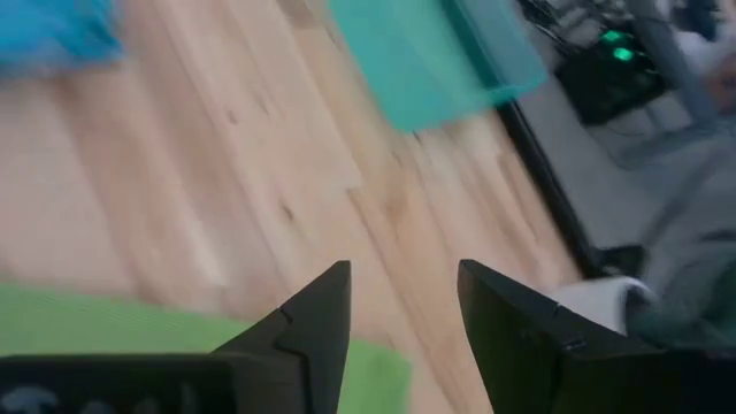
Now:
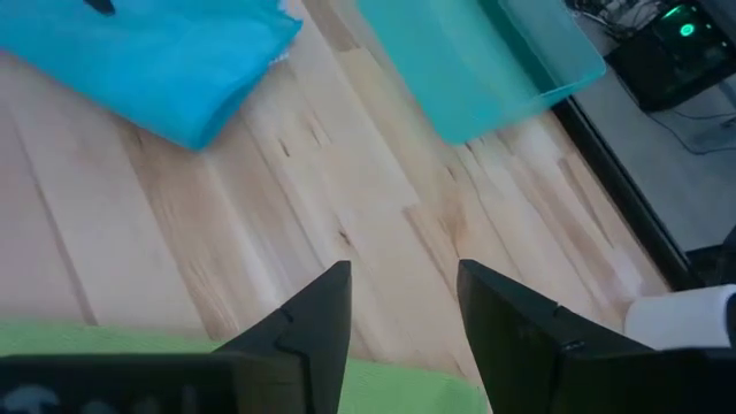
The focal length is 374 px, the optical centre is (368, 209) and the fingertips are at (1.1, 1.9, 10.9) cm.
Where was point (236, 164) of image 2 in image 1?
[179, 127]
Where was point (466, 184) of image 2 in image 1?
[410, 171]
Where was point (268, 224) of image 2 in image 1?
[208, 191]
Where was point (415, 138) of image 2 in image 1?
[365, 122]
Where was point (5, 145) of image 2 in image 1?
out of view
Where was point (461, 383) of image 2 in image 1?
[390, 353]
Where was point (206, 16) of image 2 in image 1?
out of view
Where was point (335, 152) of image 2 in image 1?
[283, 126]
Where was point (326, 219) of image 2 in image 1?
[268, 191]
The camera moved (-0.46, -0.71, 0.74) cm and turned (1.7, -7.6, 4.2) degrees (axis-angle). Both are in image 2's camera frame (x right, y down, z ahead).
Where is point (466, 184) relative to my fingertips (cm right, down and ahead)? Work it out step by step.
Same point in image 1: (410, 171)
Lens distortion: small
Corrected for the turn = (410, 171) rotated by (-1.7, 7.6, -4.2) degrees = (458, 177)
Parallax in x = 458 - 466 = -8 px, too small to triangulate
Estimated depth ≈ 32.6 cm
Right of the camera = (x - centre x) × depth / focal length = (466 - 368) × 32.6 / 374 = 8.5 cm
Down from the camera = (y - centre y) × depth / focal length = (184 - 209) × 32.6 / 374 = -2.2 cm
From the fingertips = (right, down, depth) - fingertips = (8.5, -2.2, 32.6) - (1.1, 1.9, 10.9) = (7.4, -4.1, 21.7) cm
Between the fingers? no
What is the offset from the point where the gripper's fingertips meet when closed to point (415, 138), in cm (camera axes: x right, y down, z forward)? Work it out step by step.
Same point in image 1: (365, 122)
Lens distortion: small
Corrected for the turn = (365, 122) rotated by (-1.7, 7.6, -4.2) degrees = (409, 132)
Parallax in x = 409 - 415 = -6 px, too small to triangulate
Estimated depth ≈ 32.2 cm
Right of the camera = (x - centre x) × depth / focal length = (415 - 368) × 32.2 / 374 = 4.0 cm
Down from the camera = (y - centre y) × depth / focal length = (138 - 209) × 32.2 / 374 = -6.1 cm
From the fingertips = (right, down, depth) - fingertips = (4.0, -6.1, 32.2) - (1.1, 1.9, 10.9) = (2.9, -8.0, 21.3) cm
Between the fingers? no
